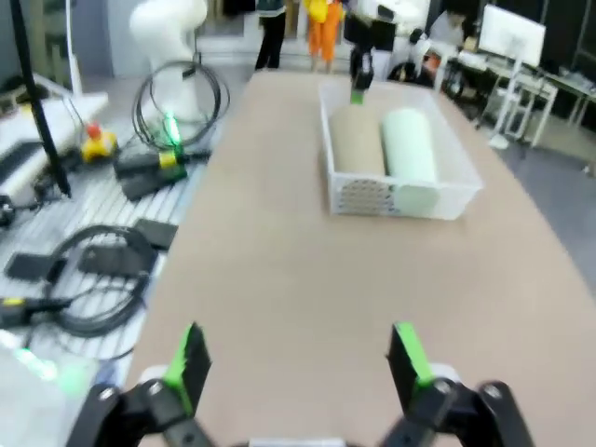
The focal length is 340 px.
**Find the distance between the basket at [373, 196] and the camera. (in mm) Tell me briefly.**
Roughly 425 millimeters.

**Find the distance between pixel [321, 433] and the camera. (in mm) Tell me briefly.**
Roughly 247 millimeters.

**Find the distance between pixel [351, 330] and the camera. (in mm) Tell me briefly.**
Roughly 325 millimeters.

**Find the distance between pixel [511, 118] and the camera. (in mm) Tell me briefly.**
Roughly 2608 millimeters.

